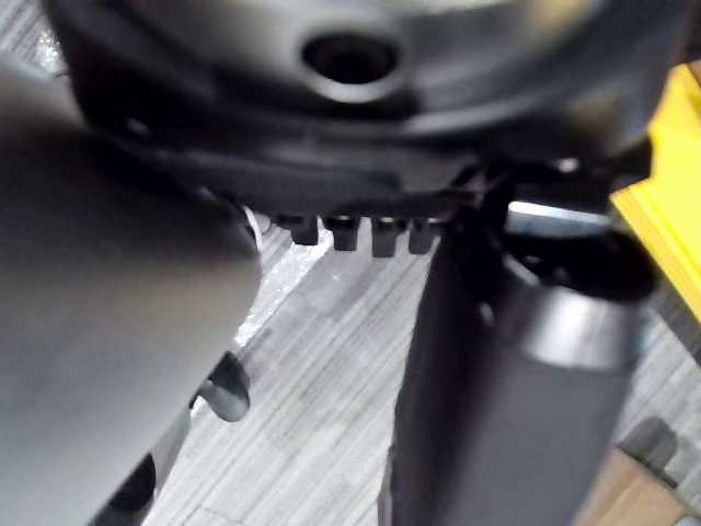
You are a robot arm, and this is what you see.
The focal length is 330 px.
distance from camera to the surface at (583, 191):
5.0 cm
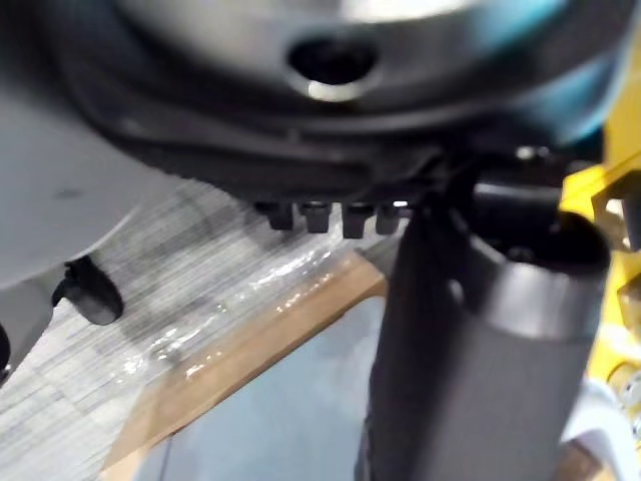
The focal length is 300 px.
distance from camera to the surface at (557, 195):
5.1 cm
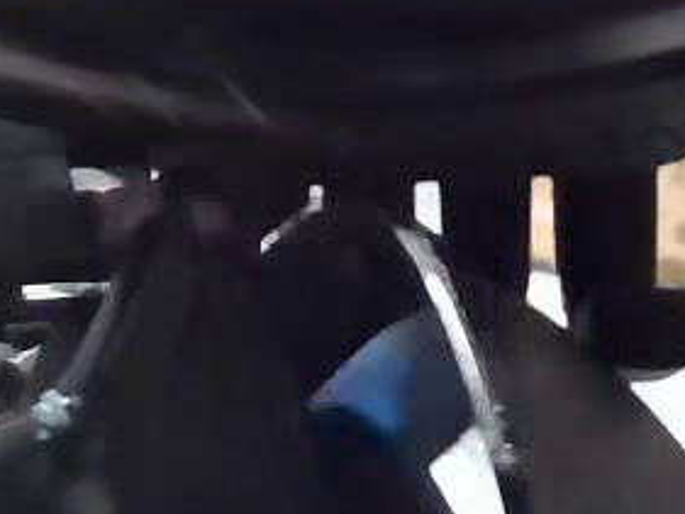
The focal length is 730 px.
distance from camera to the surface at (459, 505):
7.5 cm
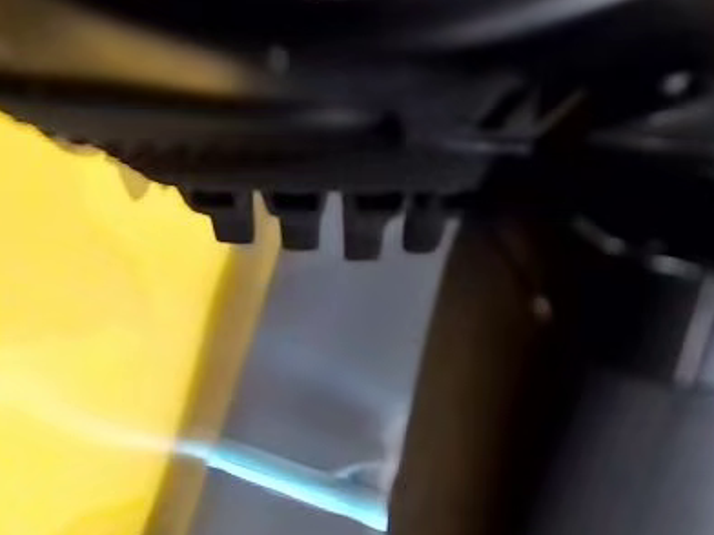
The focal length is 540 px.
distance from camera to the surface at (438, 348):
6.4 cm
